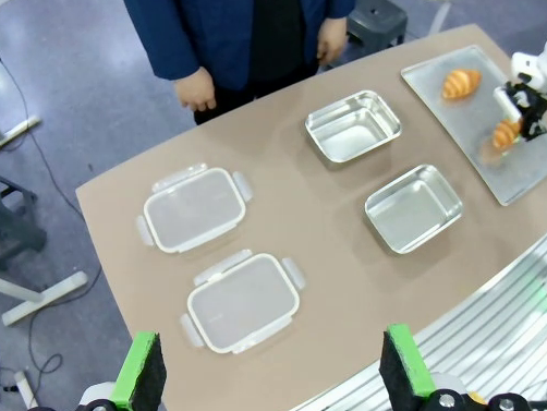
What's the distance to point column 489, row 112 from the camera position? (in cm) 88.3 centimeters.
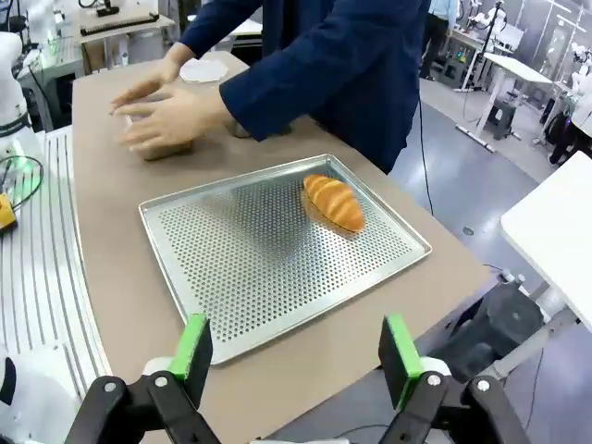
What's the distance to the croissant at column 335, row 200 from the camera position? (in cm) 55.0 centimeters.
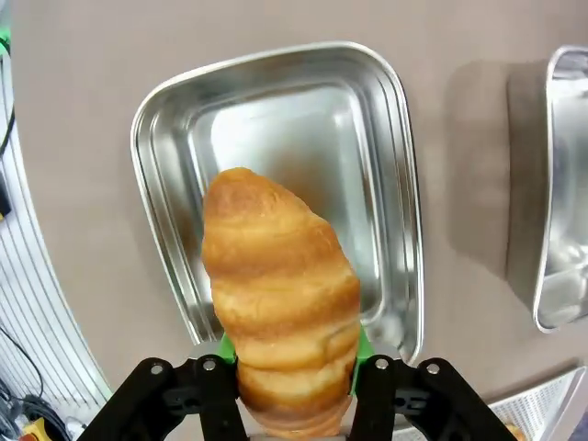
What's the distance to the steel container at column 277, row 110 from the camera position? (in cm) 18.3 centimeters.
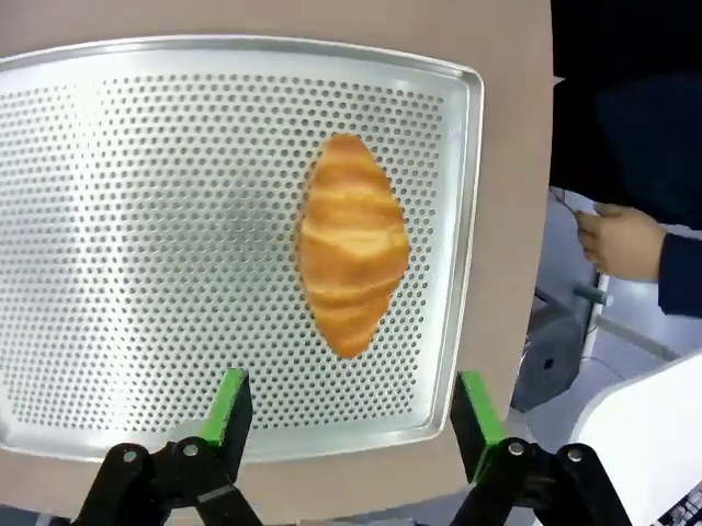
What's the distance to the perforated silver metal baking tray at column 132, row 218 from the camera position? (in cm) 23.1 centimeters.
